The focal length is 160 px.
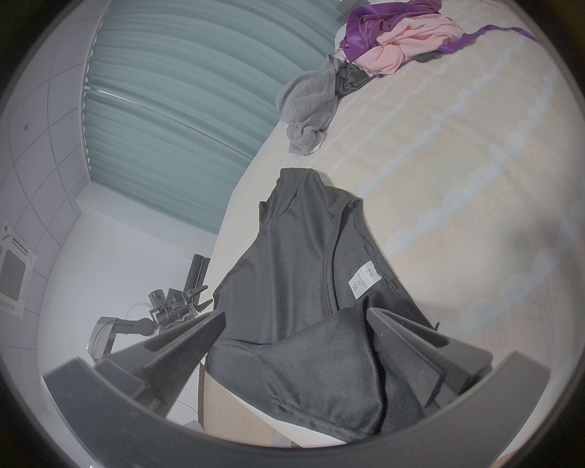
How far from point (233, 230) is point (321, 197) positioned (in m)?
0.589

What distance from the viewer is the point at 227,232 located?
0.816 metres

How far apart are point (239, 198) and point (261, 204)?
2.059 ft

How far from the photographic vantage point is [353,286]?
135mm

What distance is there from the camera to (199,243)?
2.379 m

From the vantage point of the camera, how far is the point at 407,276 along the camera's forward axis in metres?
0.102

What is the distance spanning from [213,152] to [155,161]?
0.803 metres

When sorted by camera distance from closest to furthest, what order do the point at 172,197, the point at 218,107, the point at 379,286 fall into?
the point at 379,286
the point at 218,107
the point at 172,197

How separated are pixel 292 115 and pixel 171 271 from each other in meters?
2.692

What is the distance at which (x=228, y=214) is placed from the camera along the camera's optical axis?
106.3 centimetres

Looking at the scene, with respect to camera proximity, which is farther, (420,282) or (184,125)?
(184,125)

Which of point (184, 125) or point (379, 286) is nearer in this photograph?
point (379, 286)

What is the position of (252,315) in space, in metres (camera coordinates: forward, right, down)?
(0.266, -0.073, 0.149)

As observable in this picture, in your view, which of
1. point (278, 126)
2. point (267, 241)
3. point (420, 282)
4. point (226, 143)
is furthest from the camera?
point (226, 143)

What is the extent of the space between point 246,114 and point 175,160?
100.8 cm

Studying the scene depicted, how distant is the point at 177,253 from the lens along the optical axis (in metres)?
2.176

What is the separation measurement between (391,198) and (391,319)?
0.373 ft

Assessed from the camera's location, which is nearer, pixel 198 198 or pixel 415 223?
pixel 415 223

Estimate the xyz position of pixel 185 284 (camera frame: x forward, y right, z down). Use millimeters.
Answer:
(1941, -1526, 724)

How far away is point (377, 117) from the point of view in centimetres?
18.6

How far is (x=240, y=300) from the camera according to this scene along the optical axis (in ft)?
1.104

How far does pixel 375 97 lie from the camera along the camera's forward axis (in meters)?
0.200

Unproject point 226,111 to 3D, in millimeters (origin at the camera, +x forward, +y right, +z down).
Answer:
(1155, -595, -1118)
